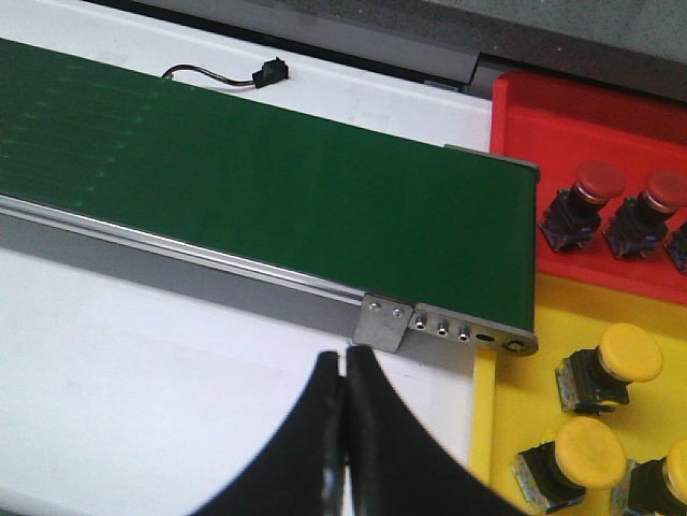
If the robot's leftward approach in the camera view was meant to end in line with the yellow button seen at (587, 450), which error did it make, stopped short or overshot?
overshot

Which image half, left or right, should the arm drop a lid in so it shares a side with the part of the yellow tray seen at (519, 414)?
right

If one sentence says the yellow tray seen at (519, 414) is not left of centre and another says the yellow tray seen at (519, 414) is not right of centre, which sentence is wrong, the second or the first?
the second

